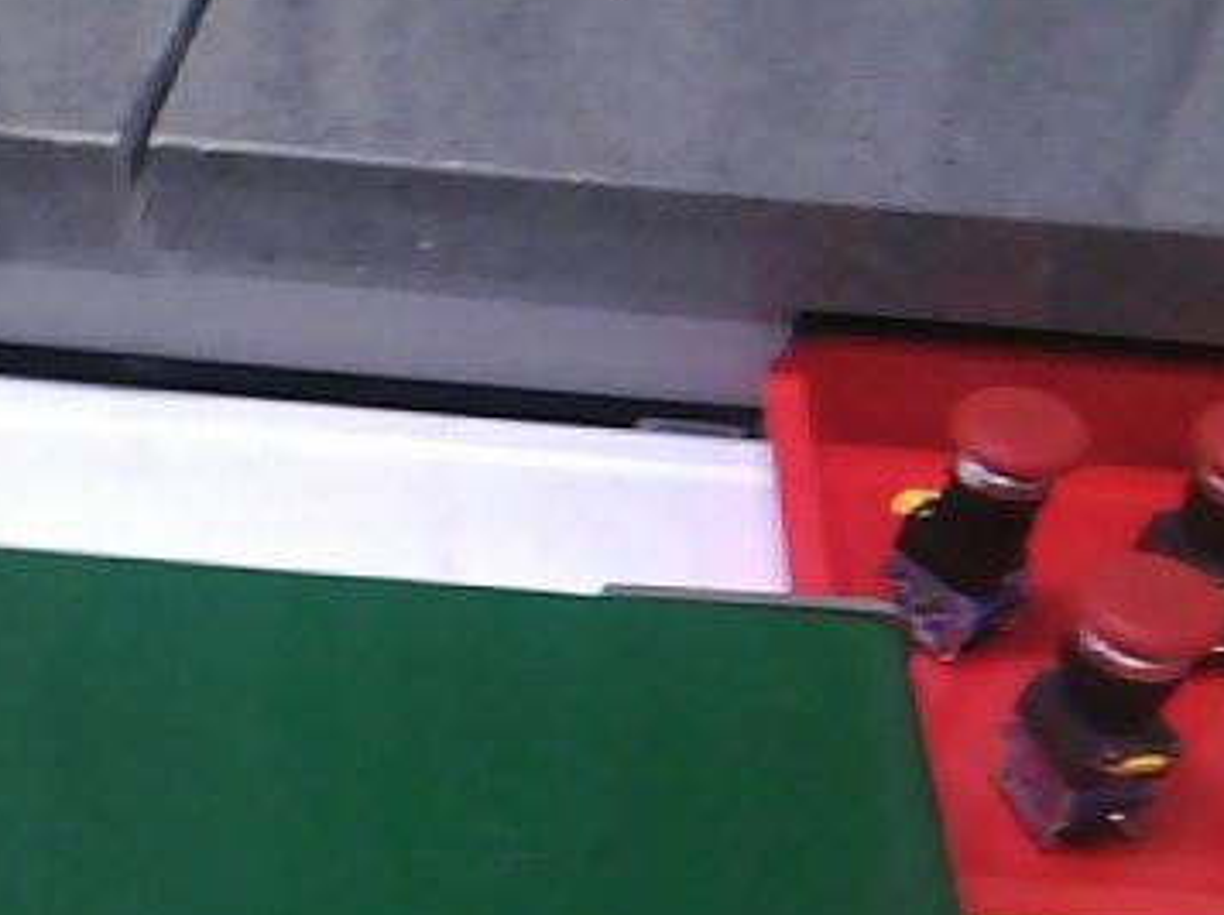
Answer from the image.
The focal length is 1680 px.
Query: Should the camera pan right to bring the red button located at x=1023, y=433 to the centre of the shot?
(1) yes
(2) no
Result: 1
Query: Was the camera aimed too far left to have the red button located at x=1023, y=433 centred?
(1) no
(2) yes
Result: 2
